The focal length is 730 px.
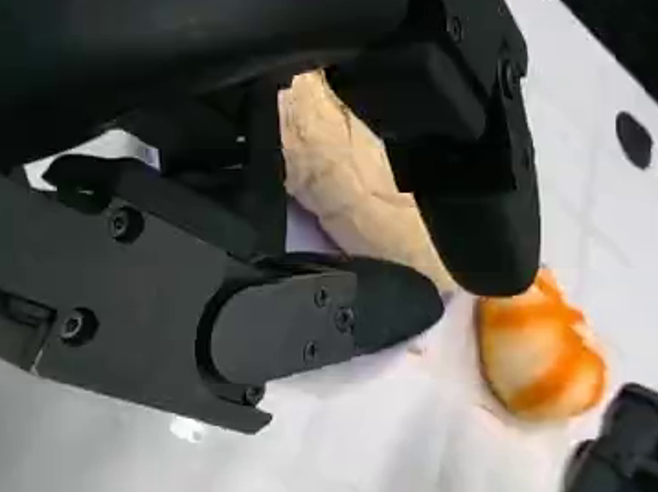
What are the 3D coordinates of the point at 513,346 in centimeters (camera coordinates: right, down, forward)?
(10.7, 5.9, 41.5)

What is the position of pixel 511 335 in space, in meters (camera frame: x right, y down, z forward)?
(0.107, 0.052, 0.418)

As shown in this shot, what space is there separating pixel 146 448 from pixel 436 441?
159 mm

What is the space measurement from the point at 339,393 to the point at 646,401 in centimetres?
17.1

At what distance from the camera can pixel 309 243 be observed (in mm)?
370

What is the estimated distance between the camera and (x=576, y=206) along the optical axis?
0.539 metres

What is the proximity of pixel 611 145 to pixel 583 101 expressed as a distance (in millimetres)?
45

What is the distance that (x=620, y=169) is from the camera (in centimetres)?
59.2

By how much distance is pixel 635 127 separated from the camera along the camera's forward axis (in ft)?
2.058

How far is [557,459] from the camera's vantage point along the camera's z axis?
444 mm

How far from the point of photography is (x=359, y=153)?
1.136 feet

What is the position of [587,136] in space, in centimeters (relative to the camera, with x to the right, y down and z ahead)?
(21.4, -9.1, 57.9)

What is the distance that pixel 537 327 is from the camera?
0.415m

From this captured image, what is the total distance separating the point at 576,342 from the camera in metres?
0.415

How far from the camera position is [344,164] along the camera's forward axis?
0.342 metres

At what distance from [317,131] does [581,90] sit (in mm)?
352
